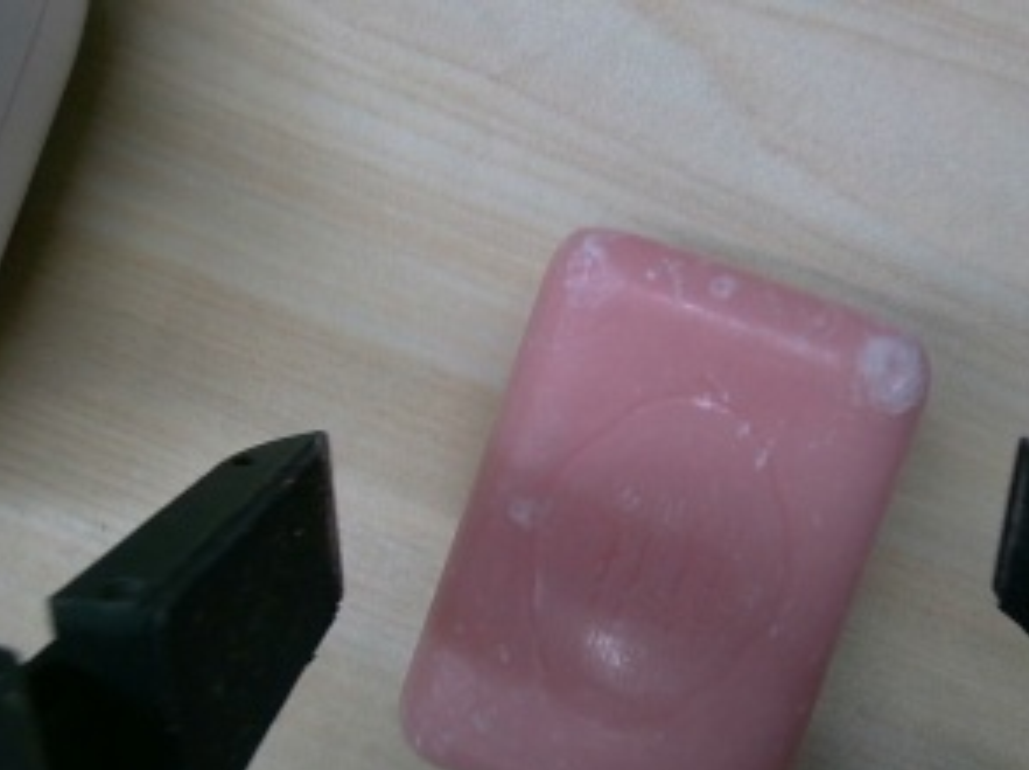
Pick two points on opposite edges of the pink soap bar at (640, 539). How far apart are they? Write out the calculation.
Actual size ≈ 5.1 cm
Opposite edges: (472, 481), (846, 612)
Apparent size = √((846 − 472)² + (612 − 481)²) = 396 px
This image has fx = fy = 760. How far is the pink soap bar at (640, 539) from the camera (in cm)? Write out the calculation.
Depth = focal length × actual size ÷ apparent size = 760 × 5.1 ÷ 396 = 9.8 cm
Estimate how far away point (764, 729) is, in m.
0.096
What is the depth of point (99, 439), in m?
0.133
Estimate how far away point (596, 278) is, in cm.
9.8
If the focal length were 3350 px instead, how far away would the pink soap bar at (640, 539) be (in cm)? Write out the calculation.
Depth = focal length × actual size ÷ apparent size = 3350 × 5.1 ÷ 396 = 43.1 cm
